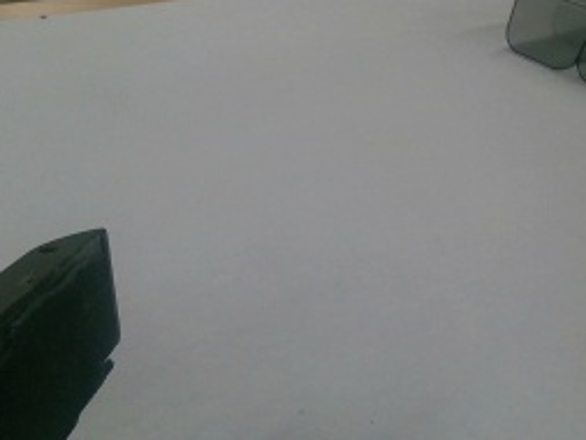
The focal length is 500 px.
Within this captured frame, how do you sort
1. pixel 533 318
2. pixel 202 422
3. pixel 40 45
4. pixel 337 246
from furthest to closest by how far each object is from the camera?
pixel 40 45, pixel 337 246, pixel 533 318, pixel 202 422

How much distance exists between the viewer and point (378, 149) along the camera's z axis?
0.256 metres

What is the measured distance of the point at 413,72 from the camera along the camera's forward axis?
341 millimetres

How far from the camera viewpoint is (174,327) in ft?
0.518

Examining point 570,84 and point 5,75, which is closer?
point 5,75

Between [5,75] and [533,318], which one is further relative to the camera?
[5,75]

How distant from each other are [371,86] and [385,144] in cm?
7.1

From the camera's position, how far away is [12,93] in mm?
272

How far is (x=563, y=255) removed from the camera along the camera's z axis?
200 millimetres

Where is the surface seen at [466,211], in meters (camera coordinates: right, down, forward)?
(0.077, -0.003, 0.220)

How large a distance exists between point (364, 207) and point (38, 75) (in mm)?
205

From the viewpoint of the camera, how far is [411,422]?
0.452 ft

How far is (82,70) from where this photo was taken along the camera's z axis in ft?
0.988

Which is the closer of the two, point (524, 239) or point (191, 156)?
point (524, 239)

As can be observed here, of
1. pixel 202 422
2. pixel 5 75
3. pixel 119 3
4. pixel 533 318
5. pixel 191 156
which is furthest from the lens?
pixel 119 3

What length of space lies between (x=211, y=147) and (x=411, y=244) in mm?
107

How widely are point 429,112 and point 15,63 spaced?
245 millimetres

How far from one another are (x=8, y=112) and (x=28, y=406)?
0.232 m

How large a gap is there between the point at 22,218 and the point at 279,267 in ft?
0.329

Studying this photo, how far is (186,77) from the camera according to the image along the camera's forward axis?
0.304 m

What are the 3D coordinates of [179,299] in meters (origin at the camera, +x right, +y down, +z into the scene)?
(-0.038, 0.027, 0.167)

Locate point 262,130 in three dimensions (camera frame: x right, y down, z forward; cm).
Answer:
(-1.5, -4.6, 26.2)

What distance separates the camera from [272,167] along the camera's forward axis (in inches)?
9.27
